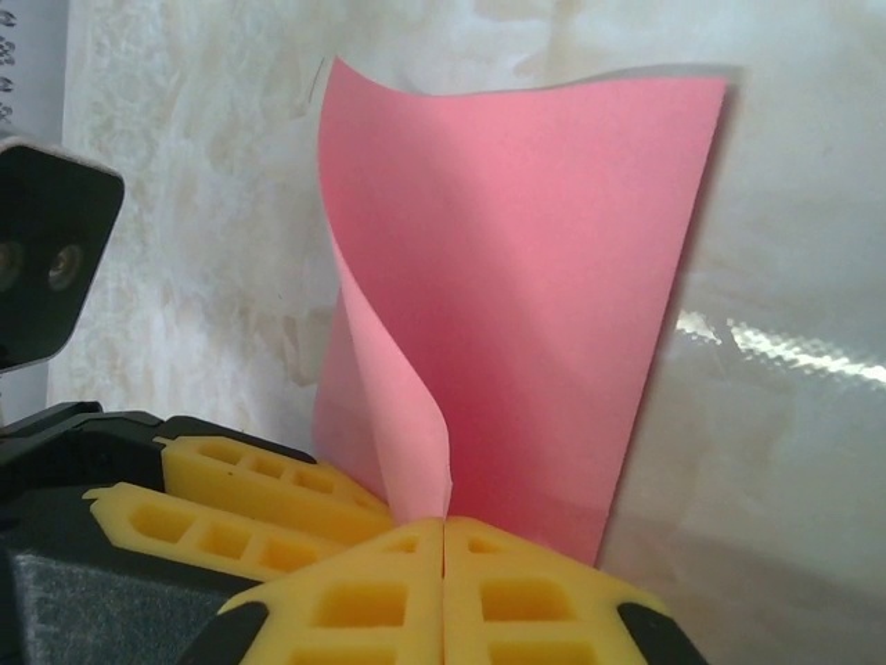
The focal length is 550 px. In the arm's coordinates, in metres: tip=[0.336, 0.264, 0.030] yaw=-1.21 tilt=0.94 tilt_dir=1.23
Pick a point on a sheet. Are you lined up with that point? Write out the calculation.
Sheet: pixel (554, 277)
Spot straight below the gripper: (518, 525)
Error right in the image ~ 0.011 m
Error up in the image ~ 0.047 m
Image right, in the arm's axes = (cos(yaw), sin(yaw)) = (cos(-1.21), sin(-1.21)) = (0.353, -0.936)
Image up, in the arm's axes = (-sin(yaw), cos(yaw)) = (0.936, 0.353)
Move = error right * image right + error up * image up = 0.011 * (0.353, -0.936) + 0.047 * (0.936, 0.353) = (0.048, 0.006) m
Goal = tip + move = (0.336, 0.264) + (0.048, 0.006) = (0.384, 0.270) m
Length of the move = sqrt(0.048**2 + 0.006**2) = 0.048 m
Lined up (within 0.02 m)? 0.048 >= 0.02, so no
